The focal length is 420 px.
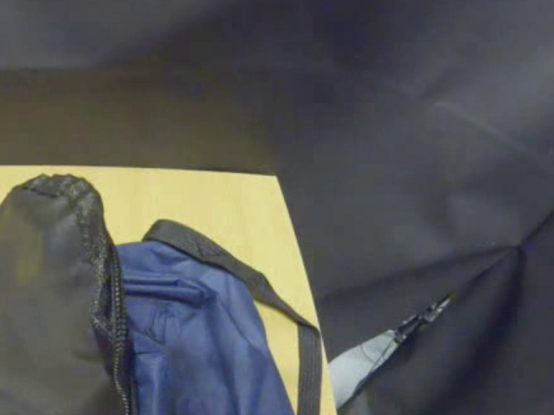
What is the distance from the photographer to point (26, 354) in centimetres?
13.8

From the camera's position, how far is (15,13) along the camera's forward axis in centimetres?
32.1

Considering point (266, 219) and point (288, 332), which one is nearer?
point (288, 332)

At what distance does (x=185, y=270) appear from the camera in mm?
382

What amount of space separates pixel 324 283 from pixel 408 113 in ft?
1.19

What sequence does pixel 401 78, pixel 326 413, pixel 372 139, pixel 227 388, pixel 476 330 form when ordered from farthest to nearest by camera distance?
1. pixel 476 330
2. pixel 372 139
3. pixel 401 78
4. pixel 326 413
5. pixel 227 388

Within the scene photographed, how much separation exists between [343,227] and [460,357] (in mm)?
427

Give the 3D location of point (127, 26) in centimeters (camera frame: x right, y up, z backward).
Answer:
(-12.5, 21.0, -36.3)

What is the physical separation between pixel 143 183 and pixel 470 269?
1.769 feet

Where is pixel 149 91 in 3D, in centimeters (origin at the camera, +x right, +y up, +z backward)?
(-12.9, 15.1, -43.6)

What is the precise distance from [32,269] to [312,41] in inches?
15.05

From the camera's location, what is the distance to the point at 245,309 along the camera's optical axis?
375 mm

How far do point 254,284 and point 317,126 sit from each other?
233 millimetres

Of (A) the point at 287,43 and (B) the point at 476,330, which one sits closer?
(A) the point at 287,43

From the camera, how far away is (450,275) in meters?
0.67

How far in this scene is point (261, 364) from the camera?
1.099 ft

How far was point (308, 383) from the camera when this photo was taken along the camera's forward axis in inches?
15.93

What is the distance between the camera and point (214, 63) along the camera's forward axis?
16.58 inches

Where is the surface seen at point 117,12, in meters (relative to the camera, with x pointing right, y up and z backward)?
(-0.130, 0.224, -0.349)

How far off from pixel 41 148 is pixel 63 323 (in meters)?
0.43

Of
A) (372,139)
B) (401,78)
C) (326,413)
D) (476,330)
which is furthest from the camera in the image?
(476,330)

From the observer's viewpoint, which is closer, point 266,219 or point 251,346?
point 251,346

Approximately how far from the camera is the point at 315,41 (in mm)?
418
